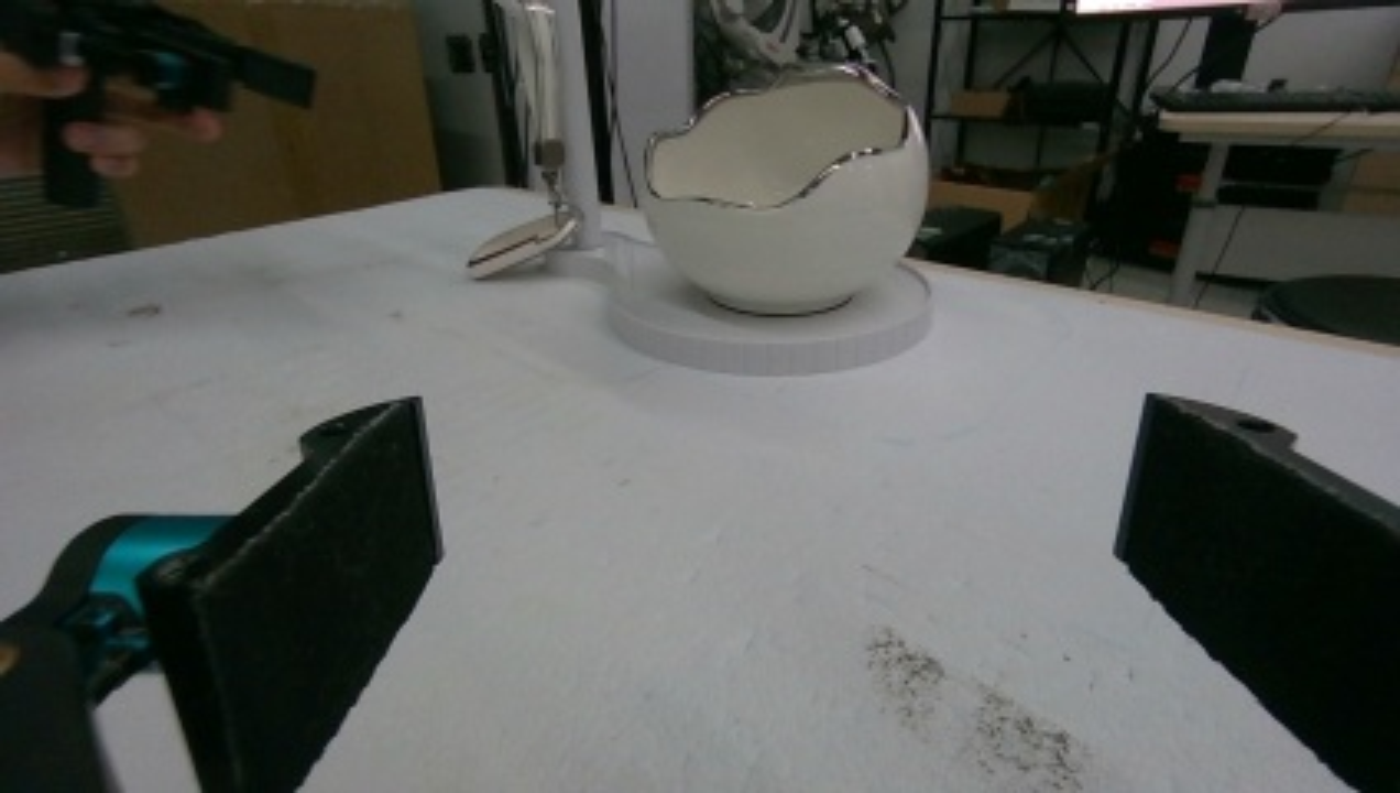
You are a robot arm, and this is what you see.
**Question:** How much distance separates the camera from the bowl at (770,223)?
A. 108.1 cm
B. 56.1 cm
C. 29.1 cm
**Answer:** C. 29.1 cm

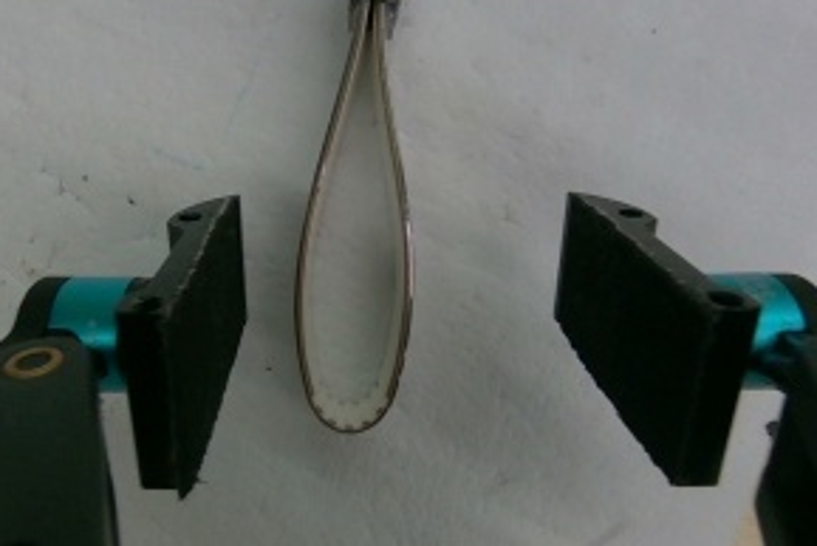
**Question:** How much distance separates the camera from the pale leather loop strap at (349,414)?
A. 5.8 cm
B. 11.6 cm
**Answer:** B. 11.6 cm

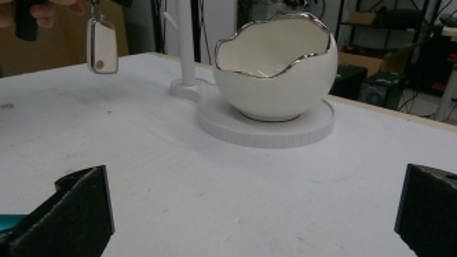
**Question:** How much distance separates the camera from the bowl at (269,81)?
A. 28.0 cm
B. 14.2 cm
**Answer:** A. 28.0 cm

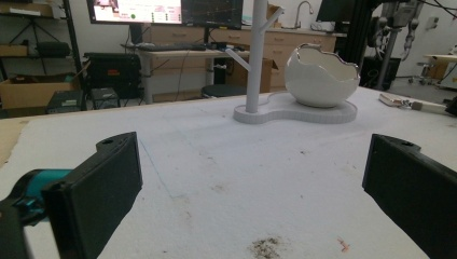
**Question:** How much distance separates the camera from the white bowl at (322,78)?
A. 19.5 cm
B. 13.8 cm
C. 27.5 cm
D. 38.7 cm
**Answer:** D. 38.7 cm

